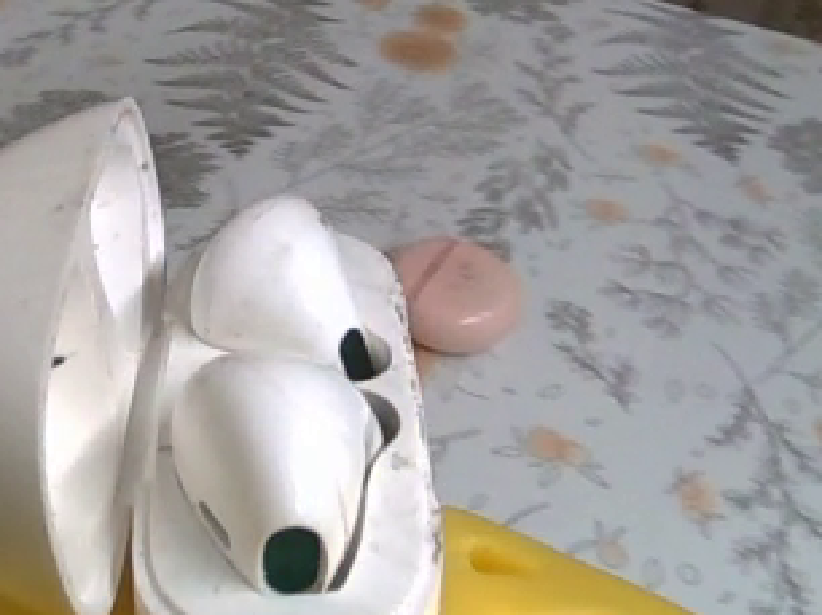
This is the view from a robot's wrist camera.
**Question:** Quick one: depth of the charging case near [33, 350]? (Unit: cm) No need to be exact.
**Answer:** 6 cm.

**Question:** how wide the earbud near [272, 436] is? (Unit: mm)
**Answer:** 13 mm.

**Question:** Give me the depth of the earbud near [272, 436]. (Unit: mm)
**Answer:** 64 mm.

